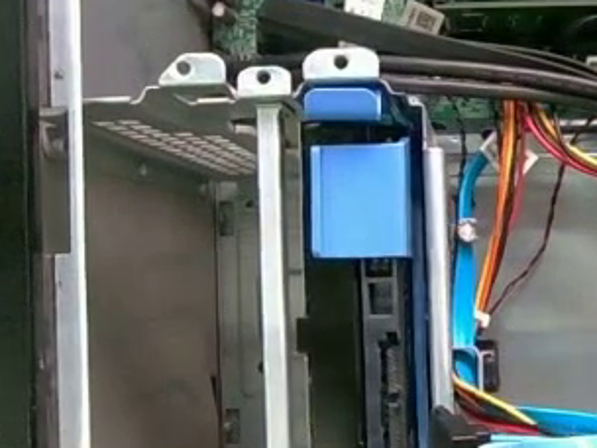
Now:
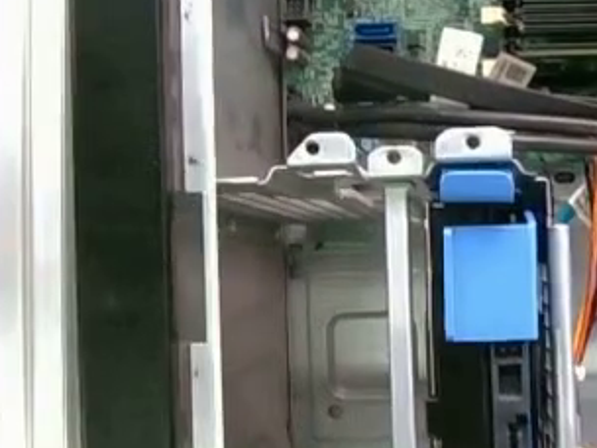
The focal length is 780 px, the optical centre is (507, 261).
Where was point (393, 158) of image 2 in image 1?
[263, 78]
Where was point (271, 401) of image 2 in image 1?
[194, 352]
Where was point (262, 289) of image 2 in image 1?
[182, 240]
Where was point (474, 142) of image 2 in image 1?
[341, 62]
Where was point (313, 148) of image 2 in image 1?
[184, 68]
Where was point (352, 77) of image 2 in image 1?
[270, 28]
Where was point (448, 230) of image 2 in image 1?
[316, 148]
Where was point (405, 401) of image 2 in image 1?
[276, 322]
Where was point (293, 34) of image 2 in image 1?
out of view
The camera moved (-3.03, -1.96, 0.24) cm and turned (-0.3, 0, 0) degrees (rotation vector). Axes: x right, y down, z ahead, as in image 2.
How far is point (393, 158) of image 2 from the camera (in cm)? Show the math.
Same point in image 1: (263, 78)
Lens distortion: small
Without the rotation = (263, 78) rotated by (0.3, 0, 0) degrees = (263, 74)
Shift in x = 263 - 393 = -130 px
Pixels from centre = 263 - 507 = -244 px
Depth = (focal length * move right - pixels from centre * move ahead) / shift = (780 * (-3.03) - (-244) * 0.24) / (-130) = (-2363.4 - (-58.56)) / (-130) = -2304.84 / (-130) = 17.7 cm
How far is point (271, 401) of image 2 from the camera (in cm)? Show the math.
Same point in image 1: (194, 352)
Lens distortion: small
Without the rotation = (194, 352) rotated by (0.3, 0, 0) degrees = (194, 348)
Shift in x = 194 - 271 = -77 px
Pixels from centre = 194 - 507 = -313 px
Depth = (focal length * move right - pixels from centre * move ahead) / shift = (780 * (-3.03) - (-313) * 0.24) / (-77) = (-2363.4 - (-75.12)) / (-77) = -2288.28 / (-77) = 29.7 cm
